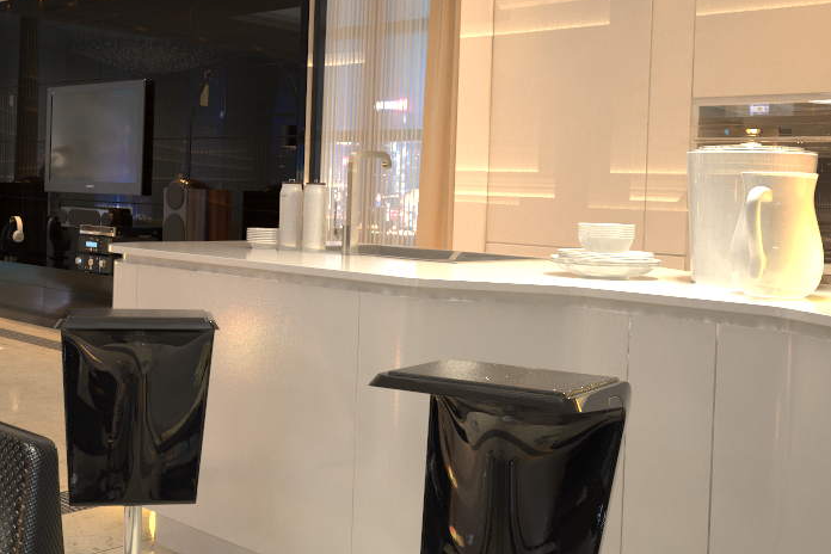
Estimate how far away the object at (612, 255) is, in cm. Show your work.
Opposite edges: (557, 252), (654, 255)
Actual size ≈ 23.6 cm
Size in the image = √((654 - 557)² + (255 - 252)²) = 97 px
Focal length ≈ 1060 px
Depth = focal length × actual size / size in the image = 1060 × 23.6 / 97 = 257.9 cm
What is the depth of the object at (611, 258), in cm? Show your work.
Opposite edges: (553, 258), (657, 258)
Actual size ≈ 25.5 cm
Size in the image = 657 - 553 = 104 px
Depth = focal length × actual size / size in the image = 1060 × 25.5 / 104 = 259.9 cm
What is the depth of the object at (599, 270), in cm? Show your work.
Opposite edges: (555, 263), (658, 264)
Actual size ≈ 25.2 cm
Size in the image = √((658 - 555)² + (264 - 263)²) = 103 px
Depth = focal length × actual size / size in the image = 1060 × 25.2 / 103 = 259.3 cm
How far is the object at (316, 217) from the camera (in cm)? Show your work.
Opposite edges: (316, 182), (314, 251)
Actual size ≈ 20.7 cm
Size in the image = √((316 - 314)² + (251 - 182)²) = 69 px
Depth = focal length × actual size / size in the image = 1060 × 20.7 / 69 = 318.0 cm
